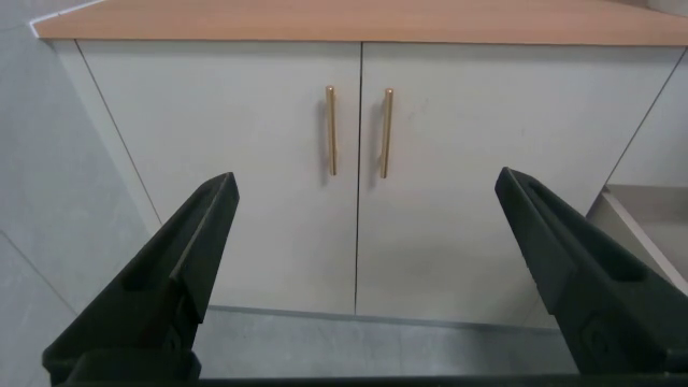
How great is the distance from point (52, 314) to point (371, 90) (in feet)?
1.870

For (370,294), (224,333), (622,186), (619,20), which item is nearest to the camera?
(619,20)

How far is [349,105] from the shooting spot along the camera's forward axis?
494 mm

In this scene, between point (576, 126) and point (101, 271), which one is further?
point (101, 271)

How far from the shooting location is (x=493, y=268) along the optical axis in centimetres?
69.5

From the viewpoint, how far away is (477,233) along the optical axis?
0.636 m

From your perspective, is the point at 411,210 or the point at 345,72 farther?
the point at 411,210

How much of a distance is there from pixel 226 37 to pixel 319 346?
744mm

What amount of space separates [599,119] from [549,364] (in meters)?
0.659

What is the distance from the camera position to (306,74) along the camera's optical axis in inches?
18.43

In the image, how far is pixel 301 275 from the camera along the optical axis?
0.761 metres

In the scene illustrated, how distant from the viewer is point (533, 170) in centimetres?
53.7

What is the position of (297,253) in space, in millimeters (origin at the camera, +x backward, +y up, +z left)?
(-713, -107, 92)

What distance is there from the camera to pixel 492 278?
71.8 centimetres

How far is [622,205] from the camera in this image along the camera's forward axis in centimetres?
57.1

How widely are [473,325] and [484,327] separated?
2.8 cm

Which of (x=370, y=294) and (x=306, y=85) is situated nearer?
(x=306, y=85)

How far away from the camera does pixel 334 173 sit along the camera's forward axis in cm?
54.2

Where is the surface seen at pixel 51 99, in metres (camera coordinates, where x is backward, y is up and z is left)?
(-0.482, 0.142, 0.408)

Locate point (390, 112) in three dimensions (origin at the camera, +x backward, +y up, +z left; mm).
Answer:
(-470, 119, -65)

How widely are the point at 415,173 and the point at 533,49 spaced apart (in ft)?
0.756

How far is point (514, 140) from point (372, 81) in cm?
22.6

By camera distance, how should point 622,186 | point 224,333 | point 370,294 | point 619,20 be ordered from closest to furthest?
point 619,20 → point 622,186 → point 370,294 → point 224,333
